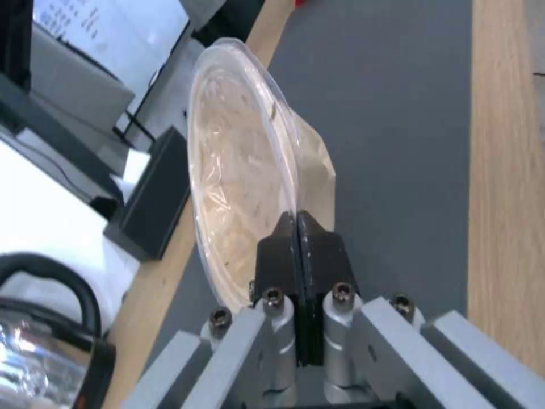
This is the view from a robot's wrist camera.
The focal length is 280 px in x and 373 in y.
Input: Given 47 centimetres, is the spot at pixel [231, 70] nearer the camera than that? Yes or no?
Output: Yes
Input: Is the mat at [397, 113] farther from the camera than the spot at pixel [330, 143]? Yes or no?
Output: No
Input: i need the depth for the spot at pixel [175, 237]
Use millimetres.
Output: 556 millimetres
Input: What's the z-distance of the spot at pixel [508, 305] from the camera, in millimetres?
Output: 154 millimetres
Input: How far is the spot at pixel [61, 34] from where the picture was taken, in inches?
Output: 80.6 inches
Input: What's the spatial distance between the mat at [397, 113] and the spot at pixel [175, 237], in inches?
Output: 17.4 inches
